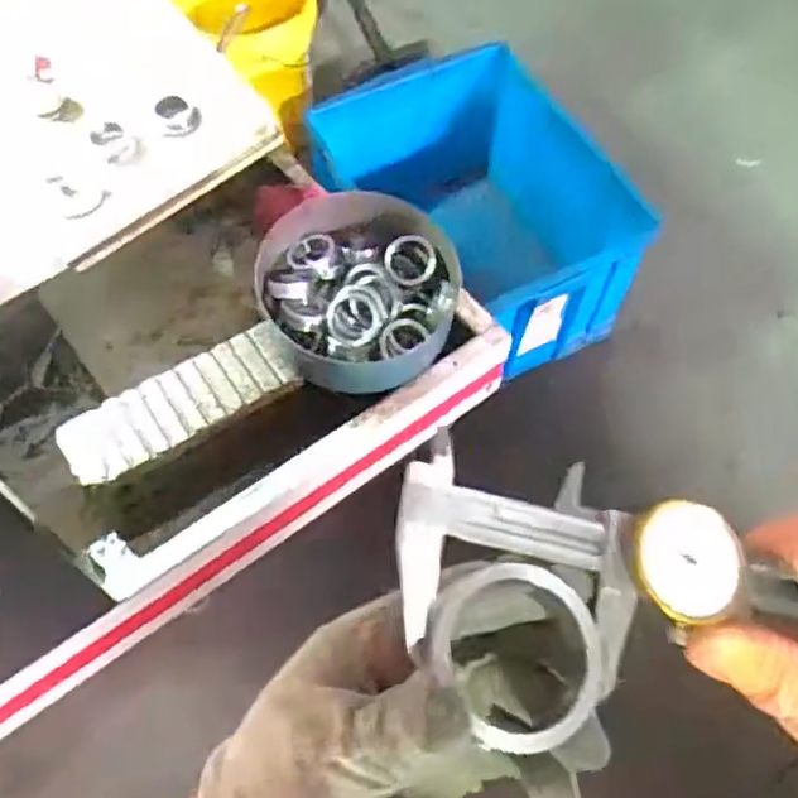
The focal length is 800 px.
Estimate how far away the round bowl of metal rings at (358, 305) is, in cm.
81.9
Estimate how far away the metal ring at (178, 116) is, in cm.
84.4
